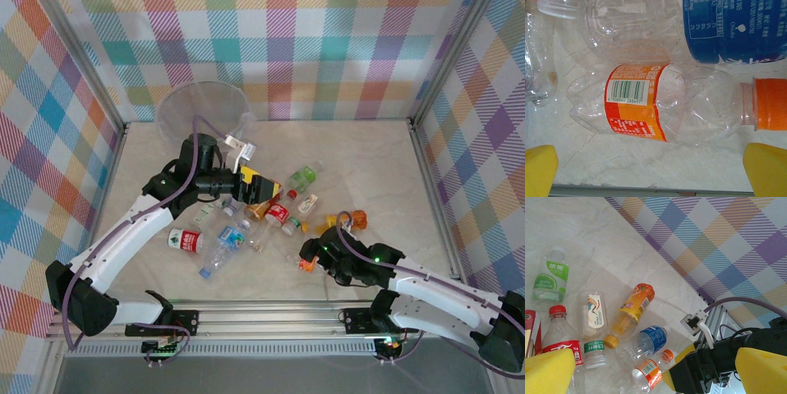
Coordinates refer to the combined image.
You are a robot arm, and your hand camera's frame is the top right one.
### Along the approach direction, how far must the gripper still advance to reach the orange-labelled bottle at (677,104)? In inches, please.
1.0 inches.

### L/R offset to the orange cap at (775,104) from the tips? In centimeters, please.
Right by 6.5 centimeters.

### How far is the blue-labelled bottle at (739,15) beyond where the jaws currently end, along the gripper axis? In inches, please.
0.6 inches.

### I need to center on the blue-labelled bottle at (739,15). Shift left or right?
Right.

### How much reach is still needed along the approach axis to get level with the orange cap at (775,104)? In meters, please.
0.014 meters.

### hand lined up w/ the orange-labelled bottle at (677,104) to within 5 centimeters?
Yes.

